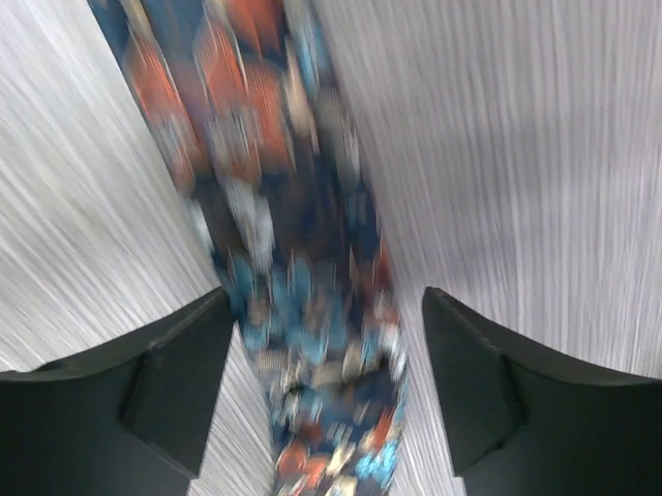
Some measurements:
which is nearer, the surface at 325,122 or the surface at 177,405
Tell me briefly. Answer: The closer one is the surface at 177,405.
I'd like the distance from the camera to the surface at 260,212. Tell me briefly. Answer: Its depth is about 4.9 inches.
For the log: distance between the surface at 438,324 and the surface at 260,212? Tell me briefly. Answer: I get 2.6 inches.
